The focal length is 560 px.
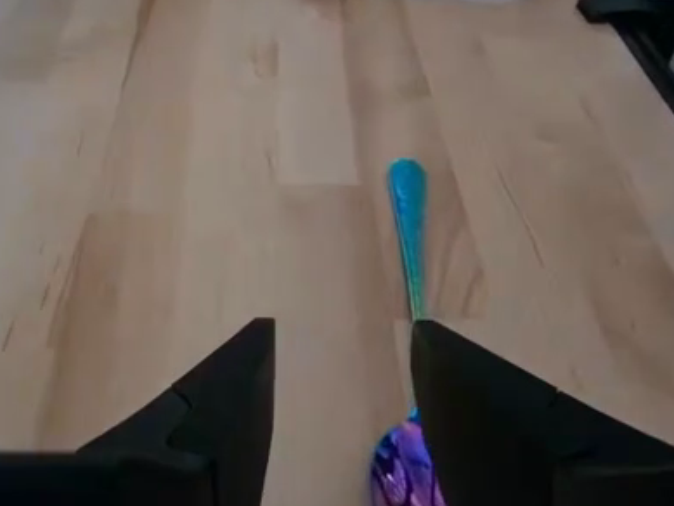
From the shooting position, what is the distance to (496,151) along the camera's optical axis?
320mm

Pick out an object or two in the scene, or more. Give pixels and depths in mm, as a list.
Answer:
- handle (406,222): 277 mm
- bowl (406,489): 179 mm

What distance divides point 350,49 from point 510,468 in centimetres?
33.9

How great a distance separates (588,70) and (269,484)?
0.331 metres

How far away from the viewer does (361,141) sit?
314 millimetres

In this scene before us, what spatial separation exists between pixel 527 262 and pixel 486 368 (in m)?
0.202

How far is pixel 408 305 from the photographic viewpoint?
25.0 cm

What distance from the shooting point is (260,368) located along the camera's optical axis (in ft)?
0.273

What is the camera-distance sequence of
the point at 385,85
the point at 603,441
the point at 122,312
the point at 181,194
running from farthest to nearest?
1. the point at 385,85
2. the point at 181,194
3. the point at 122,312
4. the point at 603,441

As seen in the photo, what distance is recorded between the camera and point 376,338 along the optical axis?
23.9 centimetres

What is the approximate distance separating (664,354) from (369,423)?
0.134 metres

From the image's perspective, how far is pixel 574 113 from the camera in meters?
0.348

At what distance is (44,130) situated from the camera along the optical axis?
0.294 meters

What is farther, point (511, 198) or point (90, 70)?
point (90, 70)

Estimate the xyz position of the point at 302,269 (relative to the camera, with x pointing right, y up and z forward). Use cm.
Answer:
(-1.6, -0.7, 25.6)

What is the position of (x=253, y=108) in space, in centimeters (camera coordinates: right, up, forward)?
(-4.9, 8.4, 32.2)

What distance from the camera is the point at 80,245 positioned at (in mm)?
251
